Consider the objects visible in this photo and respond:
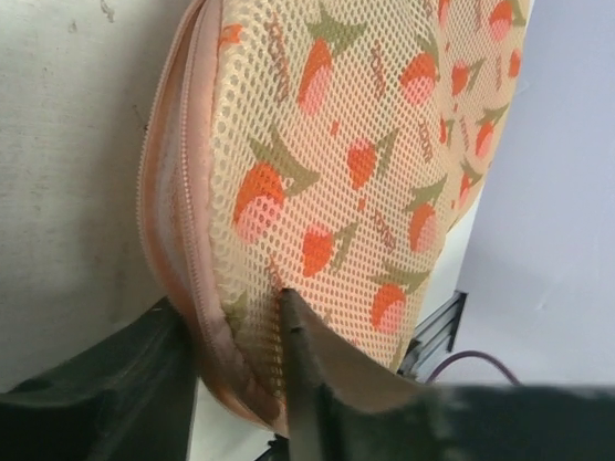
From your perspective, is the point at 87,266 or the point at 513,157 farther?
the point at 513,157

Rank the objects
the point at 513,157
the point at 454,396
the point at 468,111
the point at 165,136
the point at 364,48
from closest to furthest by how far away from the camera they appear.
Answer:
1. the point at 454,396
2. the point at 165,136
3. the point at 364,48
4. the point at 468,111
5. the point at 513,157

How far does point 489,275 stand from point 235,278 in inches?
24.57

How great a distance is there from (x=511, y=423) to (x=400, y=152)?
183 millimetres

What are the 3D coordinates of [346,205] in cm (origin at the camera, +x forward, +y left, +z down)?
(17.6, -1.4, -0.9)

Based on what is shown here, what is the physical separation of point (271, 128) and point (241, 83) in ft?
0.061

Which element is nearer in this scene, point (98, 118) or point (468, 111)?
point (98, 118)

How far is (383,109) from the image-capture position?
19.0cm

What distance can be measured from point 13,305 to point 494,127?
290mm

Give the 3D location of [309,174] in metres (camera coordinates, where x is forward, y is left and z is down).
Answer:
(0.153, 0.000, -0.018)

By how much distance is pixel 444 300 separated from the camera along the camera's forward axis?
60.3 centimetres

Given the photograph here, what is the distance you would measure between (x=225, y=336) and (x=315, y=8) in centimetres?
9.7

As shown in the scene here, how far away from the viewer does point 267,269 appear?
0.138 metres

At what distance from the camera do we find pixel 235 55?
112 mm

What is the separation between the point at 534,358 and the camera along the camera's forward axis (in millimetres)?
669

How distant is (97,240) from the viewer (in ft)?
0.424

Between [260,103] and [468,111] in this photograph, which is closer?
[260,103]

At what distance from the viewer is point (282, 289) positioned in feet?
0.452

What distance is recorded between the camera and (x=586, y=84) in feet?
1.998

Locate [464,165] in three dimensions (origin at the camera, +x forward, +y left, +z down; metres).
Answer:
(0.279, -0.086, -0.036)

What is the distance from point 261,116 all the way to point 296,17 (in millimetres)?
31

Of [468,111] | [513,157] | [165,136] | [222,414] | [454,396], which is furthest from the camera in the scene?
[513,157]

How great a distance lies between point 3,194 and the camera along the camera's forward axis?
102 millimetres
